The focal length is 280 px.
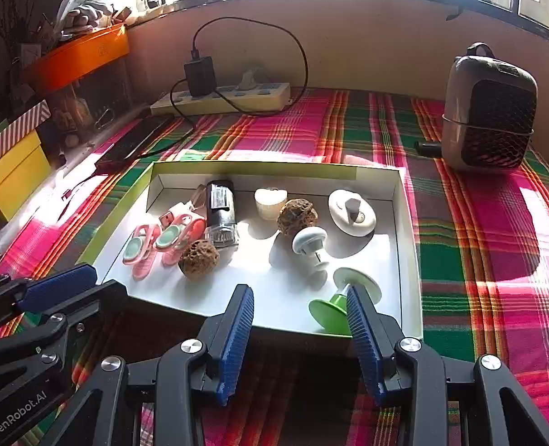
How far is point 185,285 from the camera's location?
19.9 centimetres

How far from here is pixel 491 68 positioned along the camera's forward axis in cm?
17.5

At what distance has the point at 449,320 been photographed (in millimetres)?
151

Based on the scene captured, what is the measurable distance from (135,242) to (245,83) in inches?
13.57

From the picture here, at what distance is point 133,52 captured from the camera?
49.7 centimetres

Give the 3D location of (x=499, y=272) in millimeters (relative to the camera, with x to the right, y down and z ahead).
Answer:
(179, 41, 167)

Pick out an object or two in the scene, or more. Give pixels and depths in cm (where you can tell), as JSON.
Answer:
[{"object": "grey heater", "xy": [488, 121], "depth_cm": 20.3}, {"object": "white knob", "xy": [310, 243], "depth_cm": 19.1}, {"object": "green-and-white spool", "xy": [340, 297]}, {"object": "yellow box", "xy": [14, 173]}]

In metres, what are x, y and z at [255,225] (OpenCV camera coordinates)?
(-0.016, 0.002, 0.233)

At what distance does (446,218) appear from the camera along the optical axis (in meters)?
0.21

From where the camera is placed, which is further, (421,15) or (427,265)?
(421,15)

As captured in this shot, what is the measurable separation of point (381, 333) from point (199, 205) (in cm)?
21.2

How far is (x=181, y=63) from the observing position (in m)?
0.51

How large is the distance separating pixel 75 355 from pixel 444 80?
2.074 feet

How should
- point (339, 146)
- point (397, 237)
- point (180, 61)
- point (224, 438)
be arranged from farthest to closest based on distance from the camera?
point (180, 61) → point (339, 146) → point (397, 237) → point (224, 438)

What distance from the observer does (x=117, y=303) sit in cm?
13.3

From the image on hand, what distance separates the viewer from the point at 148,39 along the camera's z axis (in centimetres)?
47.6

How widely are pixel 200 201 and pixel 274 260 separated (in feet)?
0.33

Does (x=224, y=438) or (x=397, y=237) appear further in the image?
(x=397, y=237)
